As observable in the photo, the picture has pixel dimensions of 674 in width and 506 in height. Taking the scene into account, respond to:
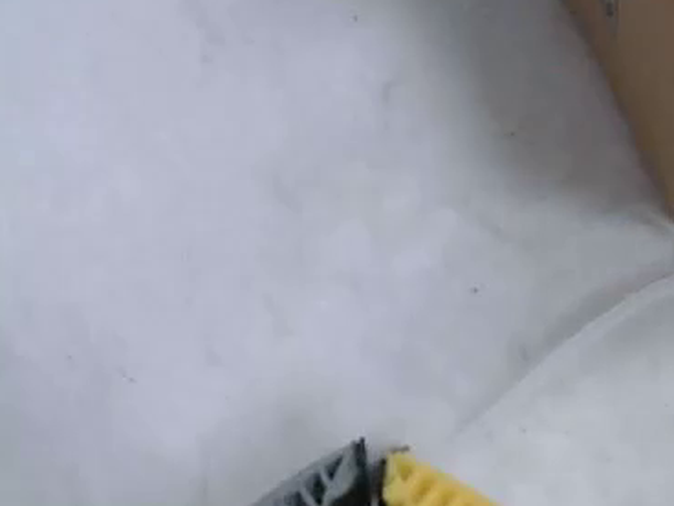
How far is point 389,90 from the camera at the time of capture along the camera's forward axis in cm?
20.4

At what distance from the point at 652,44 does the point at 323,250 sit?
0.082 m

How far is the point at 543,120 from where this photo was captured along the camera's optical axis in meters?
0.187

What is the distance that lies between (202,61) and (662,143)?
12.1cm

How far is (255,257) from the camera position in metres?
0.194

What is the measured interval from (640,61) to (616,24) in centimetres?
1.3

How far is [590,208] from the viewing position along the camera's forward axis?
6.84 inches

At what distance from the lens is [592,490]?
0.146 metres

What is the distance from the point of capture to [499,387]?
161 mm

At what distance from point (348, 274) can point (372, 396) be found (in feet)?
0.098

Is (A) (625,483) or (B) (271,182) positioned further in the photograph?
(B) (271,182)

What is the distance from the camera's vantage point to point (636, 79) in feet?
0.531

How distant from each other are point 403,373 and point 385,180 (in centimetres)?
4.8

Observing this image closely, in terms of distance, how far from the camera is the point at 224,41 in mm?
226

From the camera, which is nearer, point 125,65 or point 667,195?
point 667,195

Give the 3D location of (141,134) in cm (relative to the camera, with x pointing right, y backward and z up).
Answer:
(-4.9, -22.0, 2.9)

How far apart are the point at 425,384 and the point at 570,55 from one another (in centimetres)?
8.5

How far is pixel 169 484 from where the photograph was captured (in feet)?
0.576

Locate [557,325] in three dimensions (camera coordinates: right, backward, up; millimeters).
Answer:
(45, -165, -15)

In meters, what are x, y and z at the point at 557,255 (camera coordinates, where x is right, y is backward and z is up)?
(0.046, -0.171, 0.000)

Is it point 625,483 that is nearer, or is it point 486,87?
point 625,483
